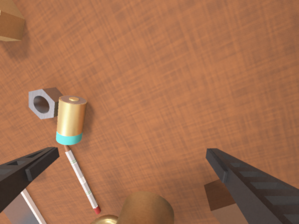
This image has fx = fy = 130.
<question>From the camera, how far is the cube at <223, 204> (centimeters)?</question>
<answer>12.2 cm</answer>
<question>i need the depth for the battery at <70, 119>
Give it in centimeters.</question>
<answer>13.1 cm</answer>
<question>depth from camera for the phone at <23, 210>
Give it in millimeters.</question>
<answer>226 mm</answer>
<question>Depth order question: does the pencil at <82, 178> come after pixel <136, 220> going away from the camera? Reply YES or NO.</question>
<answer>YES</answer>
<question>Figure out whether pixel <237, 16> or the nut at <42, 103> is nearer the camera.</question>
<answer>pixel <237, 16></answer>
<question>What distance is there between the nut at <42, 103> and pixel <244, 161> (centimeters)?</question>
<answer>23.7 cm</answer>
